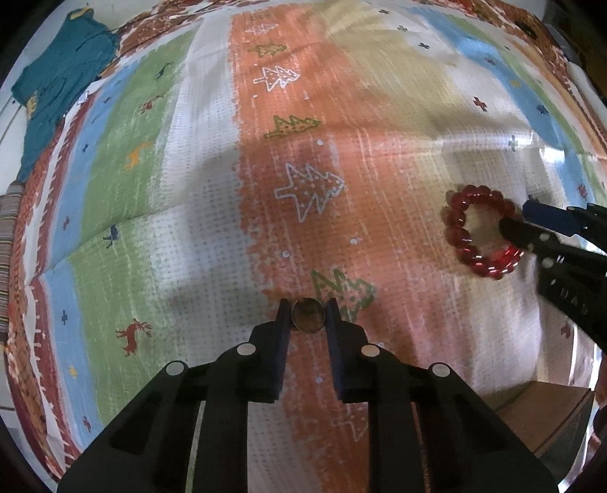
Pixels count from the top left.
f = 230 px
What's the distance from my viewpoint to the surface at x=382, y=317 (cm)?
approx. 12.1 centimeters
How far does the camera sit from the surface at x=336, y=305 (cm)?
approx. 11.1 centimeters
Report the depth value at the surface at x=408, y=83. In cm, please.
approx. 15.8 centimeters
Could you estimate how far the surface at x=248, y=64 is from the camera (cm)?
approx. 17.6 centimeters
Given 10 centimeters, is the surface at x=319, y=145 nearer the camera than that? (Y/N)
N
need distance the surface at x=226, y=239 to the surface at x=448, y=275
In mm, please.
approx. 136 millimeters
